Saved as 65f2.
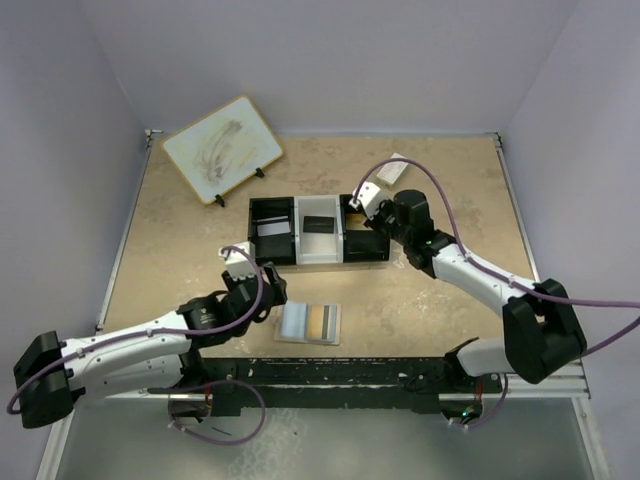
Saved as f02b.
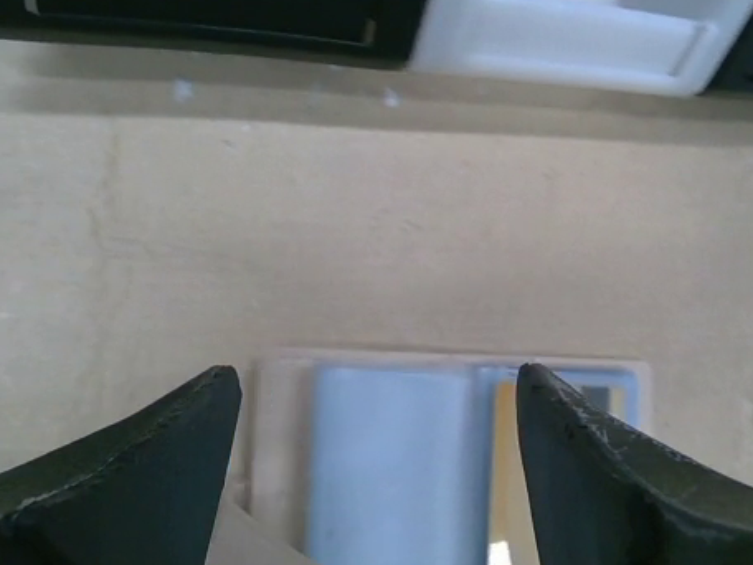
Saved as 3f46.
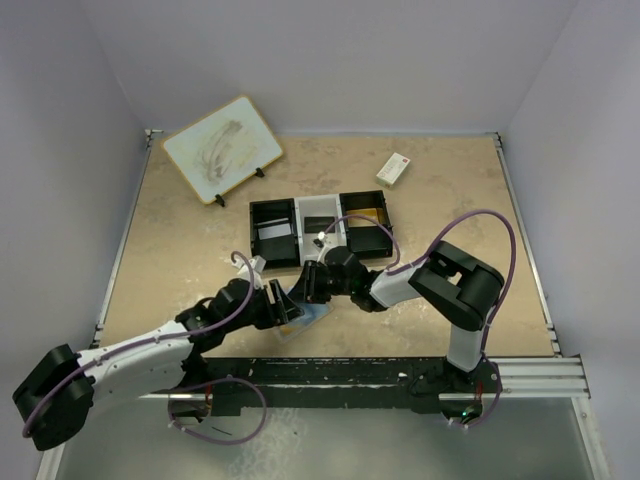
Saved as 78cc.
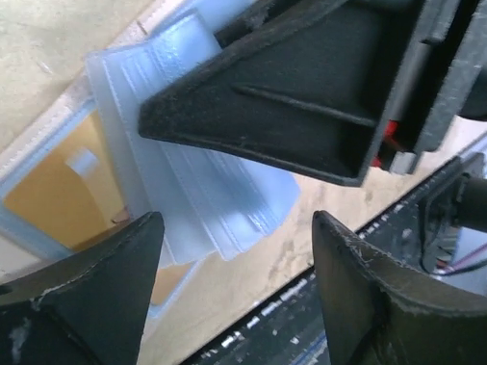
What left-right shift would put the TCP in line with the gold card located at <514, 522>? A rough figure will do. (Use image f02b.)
About 44 mm to the right, I think.
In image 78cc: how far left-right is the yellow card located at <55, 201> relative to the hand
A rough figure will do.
That's 66 mm to the left.
